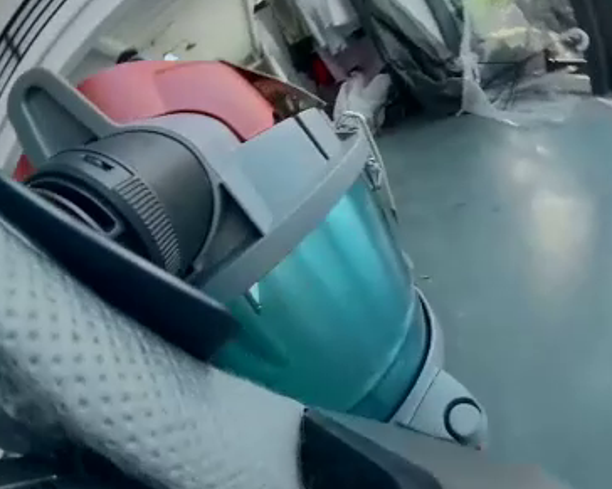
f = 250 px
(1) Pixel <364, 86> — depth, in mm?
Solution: 1395
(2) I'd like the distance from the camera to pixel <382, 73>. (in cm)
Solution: 129.9
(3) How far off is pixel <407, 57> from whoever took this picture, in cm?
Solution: 108.8
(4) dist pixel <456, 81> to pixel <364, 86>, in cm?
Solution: 56.7
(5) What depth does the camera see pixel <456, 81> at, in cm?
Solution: 97.7
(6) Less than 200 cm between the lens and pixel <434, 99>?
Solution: Yes
